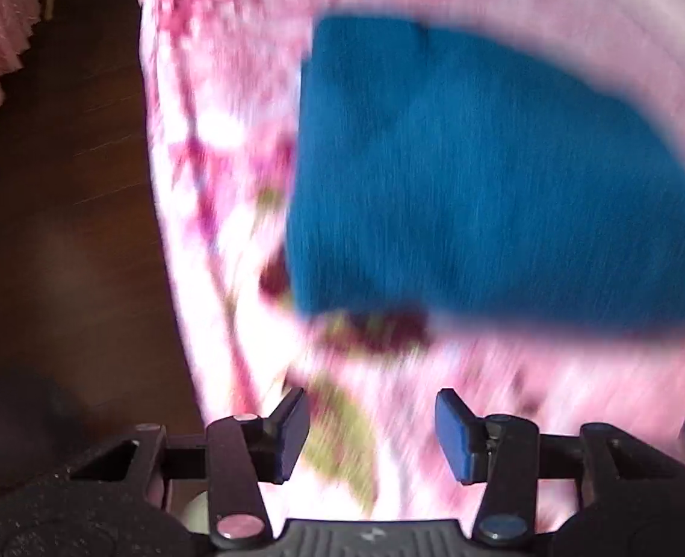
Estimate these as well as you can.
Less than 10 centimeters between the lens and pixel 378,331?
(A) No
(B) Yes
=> A
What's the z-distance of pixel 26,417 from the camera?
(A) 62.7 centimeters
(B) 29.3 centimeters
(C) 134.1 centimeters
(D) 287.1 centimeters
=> A
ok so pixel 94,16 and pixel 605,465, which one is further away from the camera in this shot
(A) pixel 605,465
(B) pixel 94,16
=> B
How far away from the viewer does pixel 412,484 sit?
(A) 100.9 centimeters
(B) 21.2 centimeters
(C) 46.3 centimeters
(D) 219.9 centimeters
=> B
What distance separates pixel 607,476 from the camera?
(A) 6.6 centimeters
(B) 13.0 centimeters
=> A
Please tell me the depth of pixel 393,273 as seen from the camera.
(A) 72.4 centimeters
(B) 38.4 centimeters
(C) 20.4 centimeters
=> C
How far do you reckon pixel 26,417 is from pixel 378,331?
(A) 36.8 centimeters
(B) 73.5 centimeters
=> B
